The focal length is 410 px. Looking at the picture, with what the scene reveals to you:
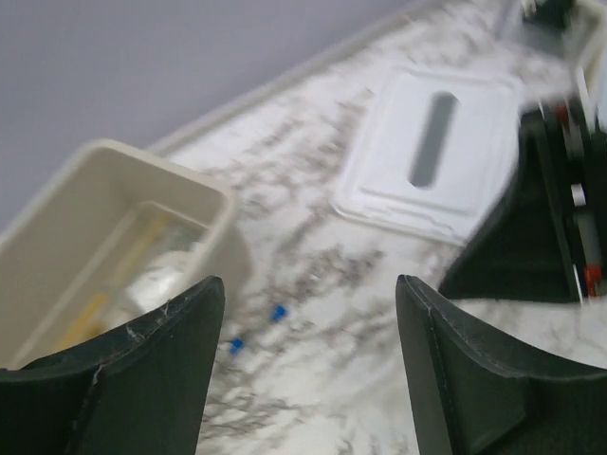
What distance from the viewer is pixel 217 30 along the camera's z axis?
0.579m

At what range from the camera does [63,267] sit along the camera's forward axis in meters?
0.482

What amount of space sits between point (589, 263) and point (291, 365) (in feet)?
1.092

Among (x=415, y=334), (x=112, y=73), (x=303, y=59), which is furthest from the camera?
(x=303, y=59)

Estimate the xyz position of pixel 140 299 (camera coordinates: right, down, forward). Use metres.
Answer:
(-0.194, 0.086, 0.505)

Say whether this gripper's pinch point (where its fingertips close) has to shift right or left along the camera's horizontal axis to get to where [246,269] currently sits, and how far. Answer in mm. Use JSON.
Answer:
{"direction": "left", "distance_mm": 70}

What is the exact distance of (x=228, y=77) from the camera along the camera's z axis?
0.641 meters

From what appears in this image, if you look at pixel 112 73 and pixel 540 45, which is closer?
pixel 540 45

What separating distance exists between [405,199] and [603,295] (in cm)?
32.8

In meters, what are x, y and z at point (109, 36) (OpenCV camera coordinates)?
(-0.236, -0.233, 0.517)

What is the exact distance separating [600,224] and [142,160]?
41.3cm

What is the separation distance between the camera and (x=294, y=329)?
47.4 centimetres

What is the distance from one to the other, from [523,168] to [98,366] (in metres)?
0.197

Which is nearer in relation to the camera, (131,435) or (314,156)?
(131,435)

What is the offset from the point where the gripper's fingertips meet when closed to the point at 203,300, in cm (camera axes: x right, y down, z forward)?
(-3.3, 0.1, -2.5)

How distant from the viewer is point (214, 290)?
13.7 centimetres

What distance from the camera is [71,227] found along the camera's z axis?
1.578 ft

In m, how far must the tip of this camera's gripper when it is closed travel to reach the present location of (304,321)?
0.338

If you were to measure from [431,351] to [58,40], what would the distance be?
563 mm

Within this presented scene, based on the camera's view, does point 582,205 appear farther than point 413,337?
Yes

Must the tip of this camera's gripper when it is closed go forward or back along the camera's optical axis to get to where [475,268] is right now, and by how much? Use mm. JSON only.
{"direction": "forward", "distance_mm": 90}

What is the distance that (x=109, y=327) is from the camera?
513 mm

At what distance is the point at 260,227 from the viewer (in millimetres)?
550

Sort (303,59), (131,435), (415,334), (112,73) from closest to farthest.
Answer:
(131,435) < (415,334) < (112,73) < (303,59)

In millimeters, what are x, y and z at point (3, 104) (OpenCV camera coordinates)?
(-359, -147, 517)

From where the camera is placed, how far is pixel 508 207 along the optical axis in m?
0.208
